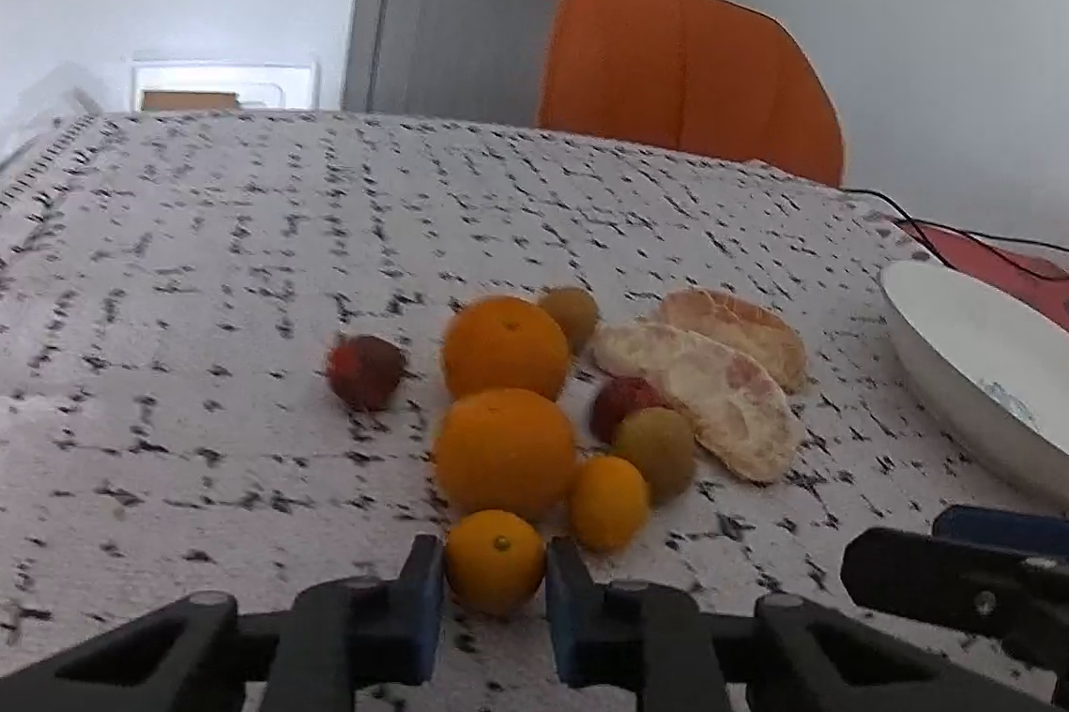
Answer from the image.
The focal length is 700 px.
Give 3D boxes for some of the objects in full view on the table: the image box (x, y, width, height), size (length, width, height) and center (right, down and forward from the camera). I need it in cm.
1. orange: [569, 456, 81, 96], [2.1, 1.9, 1.9], [2.0, 4.2, 18.8] cm

